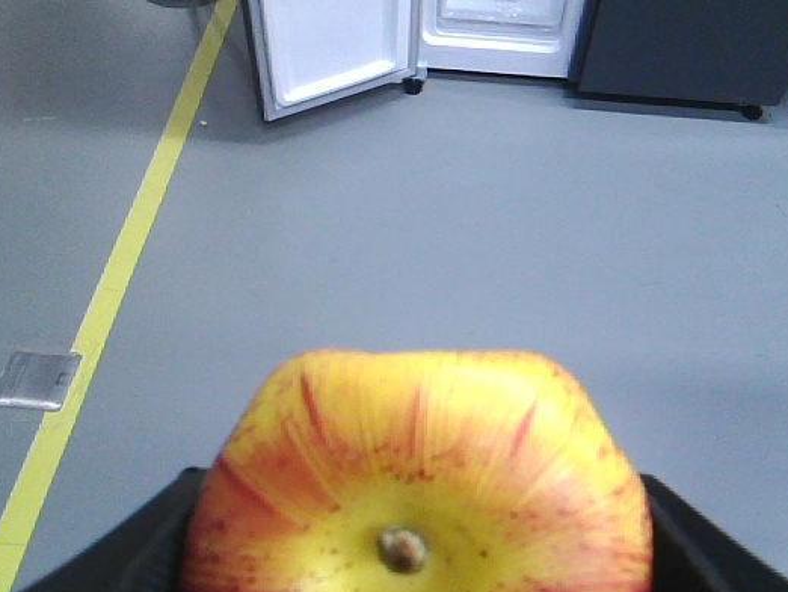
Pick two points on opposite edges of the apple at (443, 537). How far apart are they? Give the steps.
True size ≈ 6.2 cm
Opposite edges: (187, 537), (649, 537)
Size in the image = 649 - 187 = 462 px
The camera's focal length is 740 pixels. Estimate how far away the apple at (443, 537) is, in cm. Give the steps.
Depth = focal length · true size / size in the image = 740 · 6.2 / 462 = 9.9 cm
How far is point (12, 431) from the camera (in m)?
1.226
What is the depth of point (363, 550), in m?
0.099
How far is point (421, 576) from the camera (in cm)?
10.0
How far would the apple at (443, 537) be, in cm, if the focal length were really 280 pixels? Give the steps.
Depth = focal length · true size / size in the image = 280 · 6.2 / 462 = 3.8 cm
